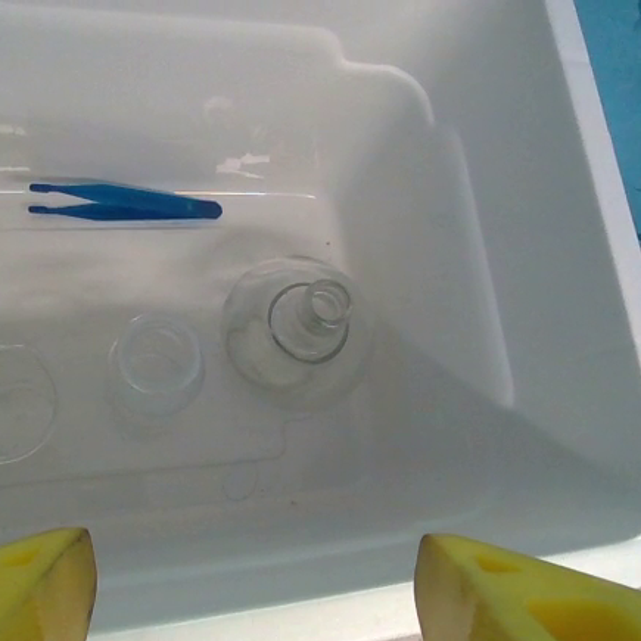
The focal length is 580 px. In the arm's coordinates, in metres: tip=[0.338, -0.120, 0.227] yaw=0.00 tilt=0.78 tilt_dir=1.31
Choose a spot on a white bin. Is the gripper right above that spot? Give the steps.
White bin: at (600, 339)
Where the gripper would land: (152, 529)
Offset right in the image ≈ 0.129 m
Offset up in the image ≈ 0.063 m
Image right, in the arm's axes = (cos(yaw), sin(yaw)) = (cos(0.00), sin(0.00)) = (1.000, 0.000)
Image up, in the arm's axes = (-sin(yaw), cos(yaw)) = (0.000, 1.000)
Move = offset right × image right + offset up × image up = 0.129 × (1.000, 0.000) + 0.063 × (0.000, 1.000) = (0.129, 0.063) m
Target = tip + move = (0.338, -0.120) + (0.129, 0.063) = (0.467, -0.057) m
Length of the move = √(0.129² + 0.063²) = 0.144 m
Lined up (within 0.02 m)? 0.144 ≥ 0.02, so no
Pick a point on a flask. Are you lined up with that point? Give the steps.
Flask: at (293, 321)
Where the gripper would land: (152, 529)
Offset right in the image ≈ 0.055 m
Offset up in the image ≈ 0.094 m
Image right, in the arm's axes = (cos(yaw), sin(yaw)) = (cos(0.00), sin(0.00)) = (1.000, 0.000)
Image up, in the arm's axes = (-sin(yaw), cos(yaw)) = (0.000, 1.000)
Move = offset right × image right + offset up × image up = 0.055 × (1.000, 0.000) + 0.094 × (0.000, 1.000) = (0.055, 0.094) m
Target = tip + move = (0.338, -0.120) + (0.055, 0.094) = (0.393, -0.026) m
Length of the move = √(0.055² + 0.094²) = 0.109 m
Lined up (within 0.02 m)? 0.109 ≥ 0.02, so no
